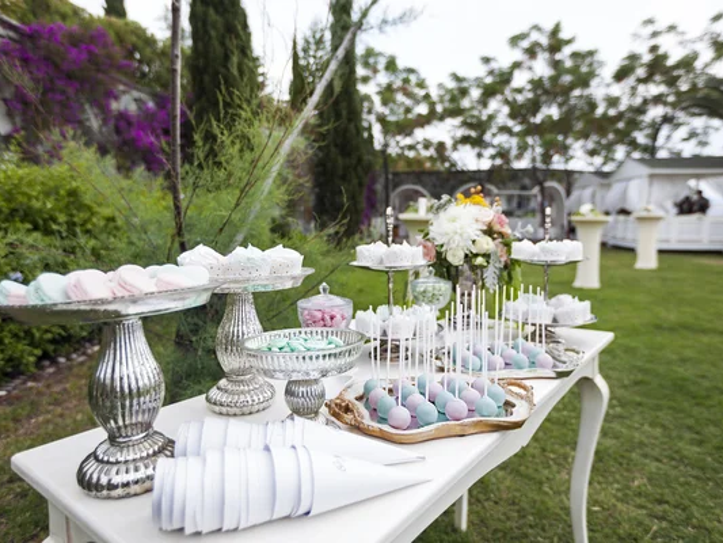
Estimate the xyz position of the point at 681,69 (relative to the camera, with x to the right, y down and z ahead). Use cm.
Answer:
(940, -591, 1405)

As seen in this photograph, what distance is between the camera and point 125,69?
7234 millimetres

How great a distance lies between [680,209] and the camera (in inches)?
522

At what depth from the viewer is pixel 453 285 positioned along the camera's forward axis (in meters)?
1.99

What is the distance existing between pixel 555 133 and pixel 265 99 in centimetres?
1444

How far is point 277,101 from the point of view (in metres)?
1.71

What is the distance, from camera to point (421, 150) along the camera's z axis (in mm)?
15304

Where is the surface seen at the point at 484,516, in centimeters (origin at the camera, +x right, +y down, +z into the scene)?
(58, 116, 227)

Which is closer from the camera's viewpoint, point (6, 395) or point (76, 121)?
point (6, 395)

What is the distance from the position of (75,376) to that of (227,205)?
2.29 m

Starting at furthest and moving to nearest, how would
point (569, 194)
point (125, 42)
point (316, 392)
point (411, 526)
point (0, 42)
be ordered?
point (569, 194) → point (125, 42) → point (0, 42) → point (316, 392) → point (411, 526)

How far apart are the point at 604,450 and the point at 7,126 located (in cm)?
680

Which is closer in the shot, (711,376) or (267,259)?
(267,259)

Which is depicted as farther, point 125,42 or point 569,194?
point 569,194

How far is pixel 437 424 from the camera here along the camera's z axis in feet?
3.28

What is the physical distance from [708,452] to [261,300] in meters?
2.64

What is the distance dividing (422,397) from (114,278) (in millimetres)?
680

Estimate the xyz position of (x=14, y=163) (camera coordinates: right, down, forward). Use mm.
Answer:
(-3218, -1000, 4463)

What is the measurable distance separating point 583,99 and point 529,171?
301 cm

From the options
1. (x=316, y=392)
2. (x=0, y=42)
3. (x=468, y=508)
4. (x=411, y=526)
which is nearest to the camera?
(x=411, y=526)

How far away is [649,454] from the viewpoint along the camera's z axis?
2.72 metres

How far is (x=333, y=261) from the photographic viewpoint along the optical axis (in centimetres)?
279

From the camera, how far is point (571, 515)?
2014mm
